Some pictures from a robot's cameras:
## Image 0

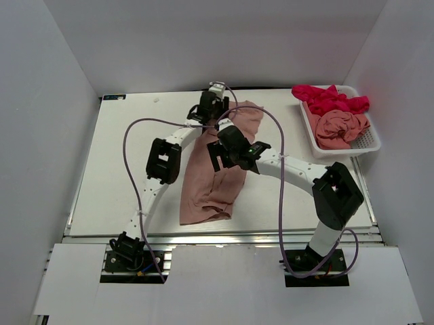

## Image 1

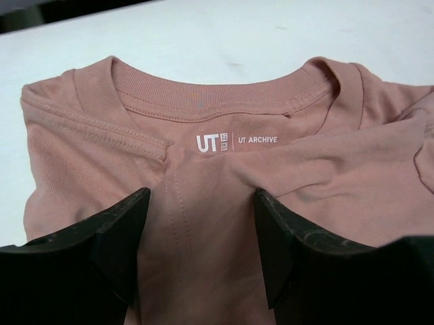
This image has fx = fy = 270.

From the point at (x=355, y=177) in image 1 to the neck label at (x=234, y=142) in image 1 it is 3.1 in.
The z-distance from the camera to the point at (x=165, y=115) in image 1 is 6.3 in.
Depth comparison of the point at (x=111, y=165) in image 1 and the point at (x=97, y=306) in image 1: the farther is the point at (x=111, y=165) in image 1.
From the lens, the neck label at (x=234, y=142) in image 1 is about 6.3 in away.
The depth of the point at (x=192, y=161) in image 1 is 5.8 in.
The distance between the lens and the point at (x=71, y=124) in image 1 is 5.6 in.
